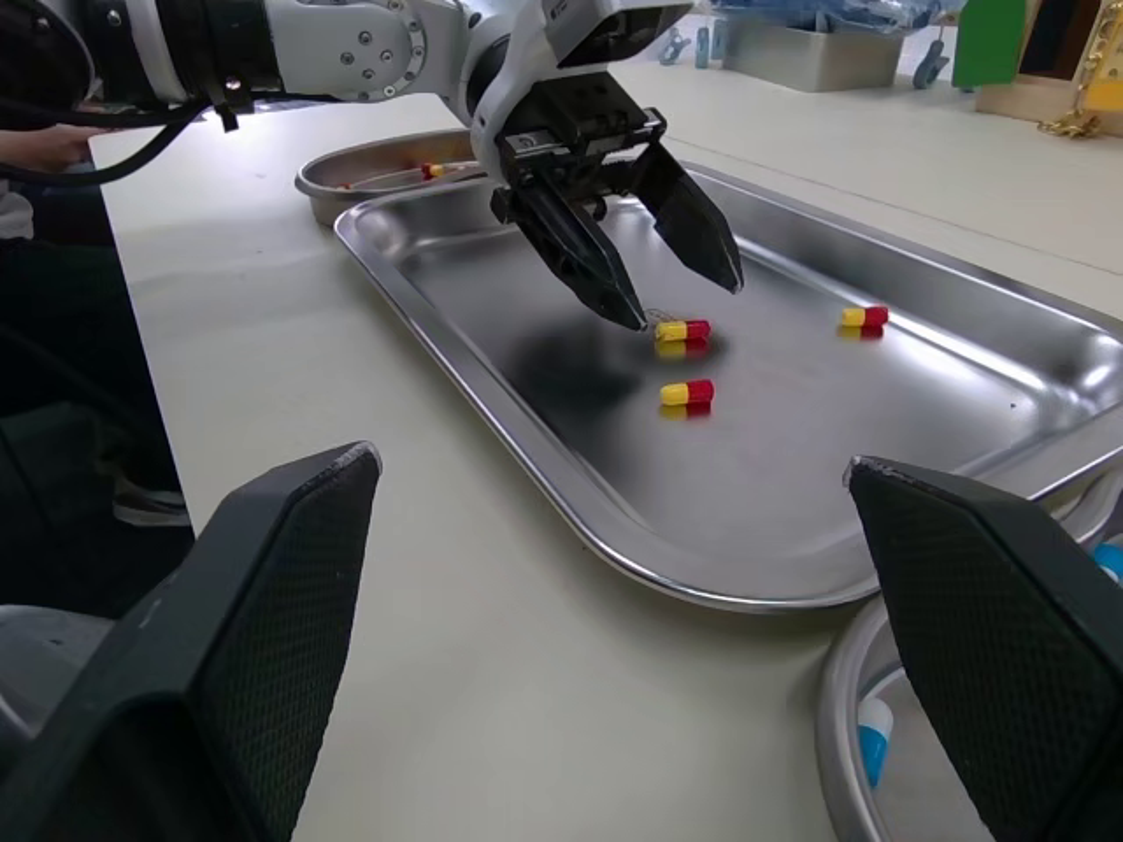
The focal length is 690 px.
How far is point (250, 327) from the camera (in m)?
0.307
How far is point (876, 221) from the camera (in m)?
0.383
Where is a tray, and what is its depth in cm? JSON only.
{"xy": [992, 378], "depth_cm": 25.2}
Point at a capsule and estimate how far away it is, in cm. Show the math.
Position in the image: (688, 393)
Endpoints: (660, 396), (712, 390)
Span in pixels = √((712 - 660)² + (396 - 390)²) = 52 px
Physical span ≈ 1.9 cm
Depth = focal length · physical span / span in pixels = 690 · 1.9 / 52 = 25.2 cm
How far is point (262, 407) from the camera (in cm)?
25.5
